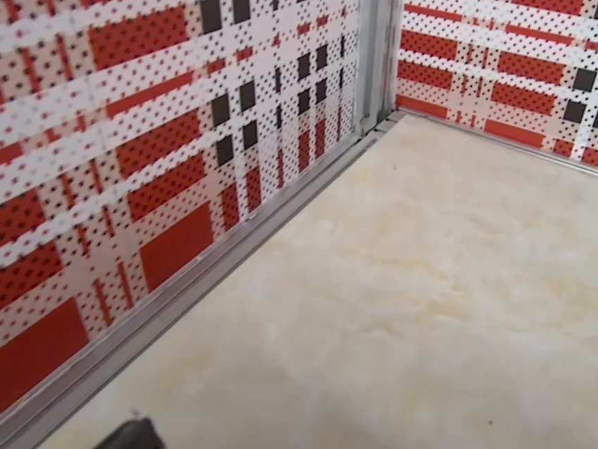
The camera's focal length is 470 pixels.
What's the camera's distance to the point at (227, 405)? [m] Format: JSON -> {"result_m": 0.261}
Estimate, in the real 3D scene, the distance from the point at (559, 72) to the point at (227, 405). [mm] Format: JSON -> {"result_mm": 418}
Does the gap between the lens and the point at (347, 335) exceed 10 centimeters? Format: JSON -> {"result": true}
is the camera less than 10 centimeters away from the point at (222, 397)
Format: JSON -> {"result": false}
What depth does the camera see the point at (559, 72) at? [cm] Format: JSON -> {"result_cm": 43.6}
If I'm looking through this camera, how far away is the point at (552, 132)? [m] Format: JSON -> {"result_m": 0.474}
